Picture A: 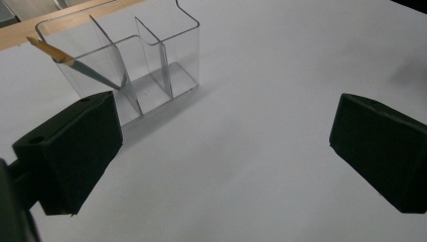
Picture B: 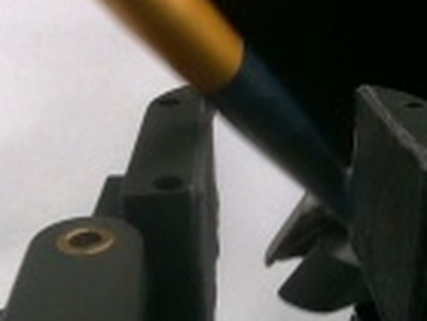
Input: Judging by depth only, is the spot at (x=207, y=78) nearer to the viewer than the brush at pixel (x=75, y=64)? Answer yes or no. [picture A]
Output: No.
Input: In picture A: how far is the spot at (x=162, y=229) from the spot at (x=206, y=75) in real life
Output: 19.1 centimetres
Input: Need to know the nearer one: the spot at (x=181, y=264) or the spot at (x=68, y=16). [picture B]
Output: The spot at (x=181, y=264).
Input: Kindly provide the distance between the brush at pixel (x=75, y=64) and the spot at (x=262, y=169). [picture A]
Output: I'd say 18.7 centimetres.
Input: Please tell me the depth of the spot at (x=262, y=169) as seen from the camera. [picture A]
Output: Roughly 22.2 centimetres.
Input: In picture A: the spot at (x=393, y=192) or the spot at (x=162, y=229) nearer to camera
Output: Closer: the spot at (x=393, y=192)
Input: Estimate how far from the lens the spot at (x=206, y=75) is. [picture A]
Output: The depth is 29.4 centimetres.
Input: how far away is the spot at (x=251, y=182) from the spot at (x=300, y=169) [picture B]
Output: approx 27.5 centimetres
